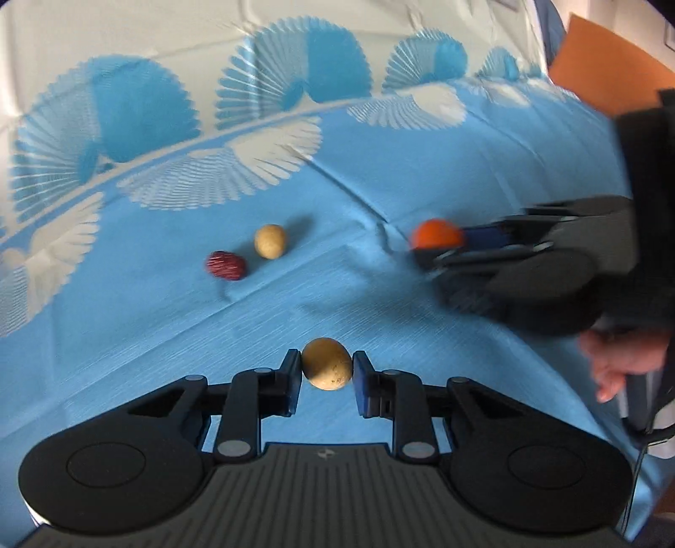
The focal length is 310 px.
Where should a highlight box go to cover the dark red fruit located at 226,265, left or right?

left

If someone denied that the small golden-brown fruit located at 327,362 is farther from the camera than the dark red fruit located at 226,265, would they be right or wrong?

right

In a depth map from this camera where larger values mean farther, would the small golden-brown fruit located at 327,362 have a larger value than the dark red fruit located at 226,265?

no

